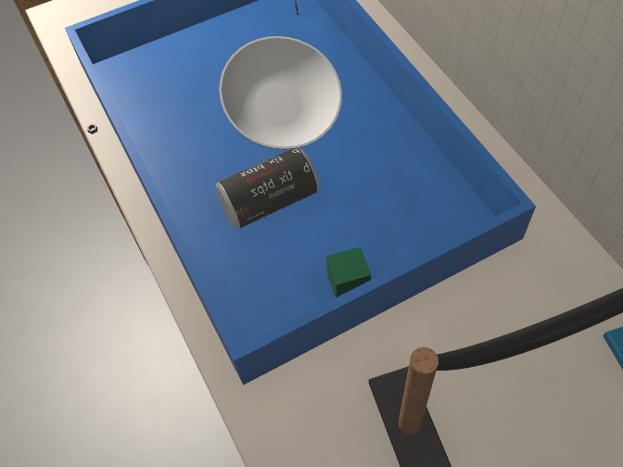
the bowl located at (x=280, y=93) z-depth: 963 mm
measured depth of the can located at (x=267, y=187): 883 mm
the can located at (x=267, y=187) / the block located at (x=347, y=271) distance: 152 mm
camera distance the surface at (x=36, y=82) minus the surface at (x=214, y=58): 1263 mm
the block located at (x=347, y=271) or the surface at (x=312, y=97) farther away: the surface at (x=312, y=97)
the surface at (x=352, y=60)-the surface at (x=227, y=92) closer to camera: the surface at (x=227, y=92)
